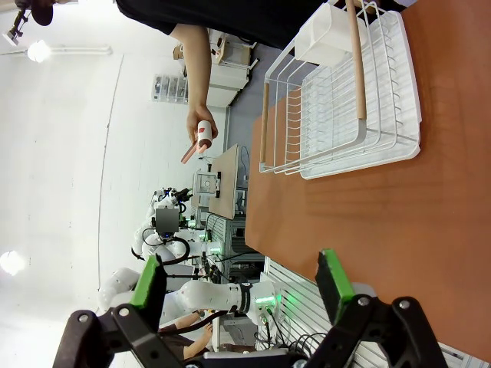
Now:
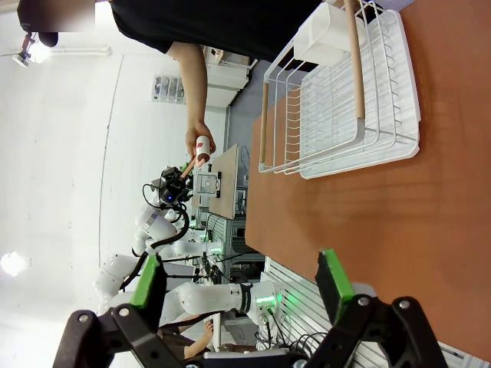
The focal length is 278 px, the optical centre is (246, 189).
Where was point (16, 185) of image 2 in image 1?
[16, 184]
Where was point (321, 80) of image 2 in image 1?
[321, 81]
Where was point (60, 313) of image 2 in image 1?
[61, 313]
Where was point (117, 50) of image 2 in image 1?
[118, 50]
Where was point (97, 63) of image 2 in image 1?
[98, 62]
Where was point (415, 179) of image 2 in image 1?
[416, 179]
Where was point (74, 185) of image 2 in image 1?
[74, 184]
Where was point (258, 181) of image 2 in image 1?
[258, 181]
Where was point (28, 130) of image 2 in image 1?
[27, 130]
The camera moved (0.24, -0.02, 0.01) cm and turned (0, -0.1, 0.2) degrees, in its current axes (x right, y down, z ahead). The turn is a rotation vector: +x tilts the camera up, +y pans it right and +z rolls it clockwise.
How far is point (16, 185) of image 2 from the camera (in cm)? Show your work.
In image 1: (16, 184)
Lens distortion: too large to triangulate
Estimated depth ≈ 295.3 cm
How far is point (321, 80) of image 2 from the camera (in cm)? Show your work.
In image 1: (321, 81)
Lens distortion: too large to triangulate
Estimated depth ≈ 73.1 cm
